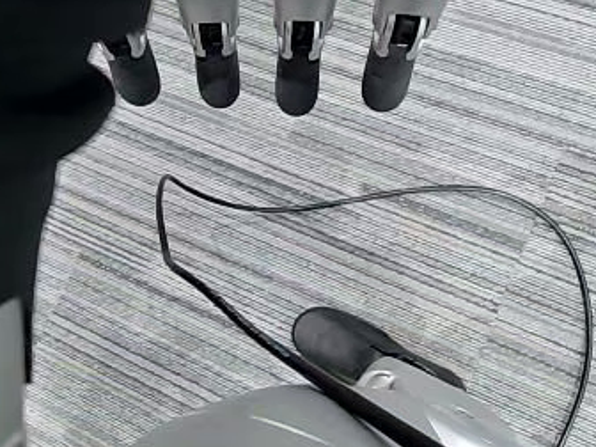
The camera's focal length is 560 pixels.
Query: depth from camera for the spot at pixel [105, 240]
In cm, please. Number only.
Result: 63.5
Query: Find the distance between the spot at pixel [529, 252] and the camera. In cm, please. Number only.
Result: 58.6
Query: Report the depth value at the spot at pixel [117, 149]. In cm, please. Number only.
Result: 65.2
Query: Give the depth of the spot at pixel [304, 286] relative to the camera. In cm, please. Number only.
Result: 60.1
Query: how far away is the spot at pixel [336, 270] from the camera in this shot
In cm, please. Number only.
Result: 60.0
Query: What's the distance from my viewpoint to the spot at pixel [160, 343], in cm? Number only.
Result: 61.2
Query: depth from camera for the spot at pixel [61, 309]
In cm, please. Number only.
Result: 63.0
